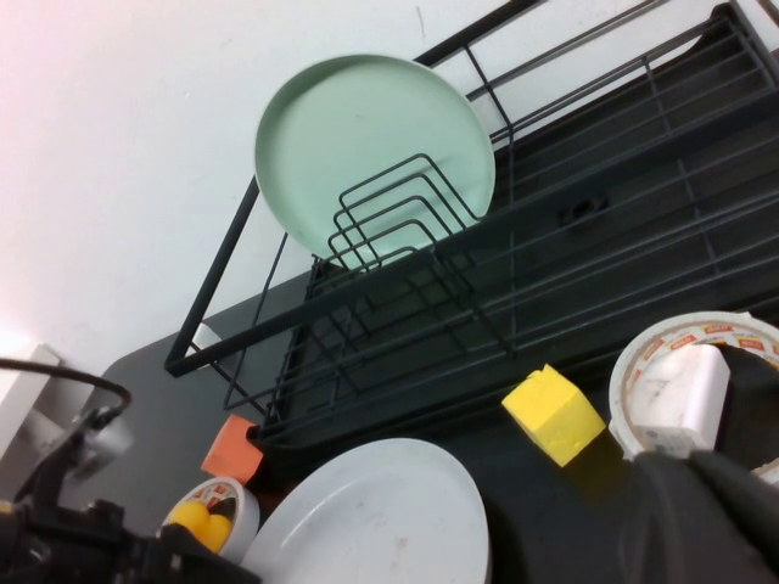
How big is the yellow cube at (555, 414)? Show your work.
True size ~ 4.9 cm
Opposite edges: (526, 381), (584, 447)
Apparent size = sqrt((584 - 526)**2 + (447 - 381)**2) = 88 px
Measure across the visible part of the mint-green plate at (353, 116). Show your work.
True size ~ 17.7 cm
Opposite edges: (268, 204), (470, 107)
Apparent size = sqrt((470 - 268)**2 + (204 - 107)**2) = 224 px
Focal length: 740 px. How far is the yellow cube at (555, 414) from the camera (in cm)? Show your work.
Distance from the camera = focal length * true size / apparent size = 740 * 4.9 / 88 = 41.2 cm
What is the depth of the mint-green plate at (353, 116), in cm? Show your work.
Distance from the camera = focal length * true size / apparent size = 740 * 17.7 / 224 = 58.5 cm
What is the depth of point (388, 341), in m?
0.547
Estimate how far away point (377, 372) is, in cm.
57.2
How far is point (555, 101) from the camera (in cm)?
68.4
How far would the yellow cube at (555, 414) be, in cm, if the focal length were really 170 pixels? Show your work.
Distance from the camera = focal length * true size / apparent size = 170 * 4.9 / 88 = 9.5 cm
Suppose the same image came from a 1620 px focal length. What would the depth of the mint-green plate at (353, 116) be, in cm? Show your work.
Distance from the camera = focal length * true size / apparent size = 1620 * 17.7 / 224 = 128.0 cm
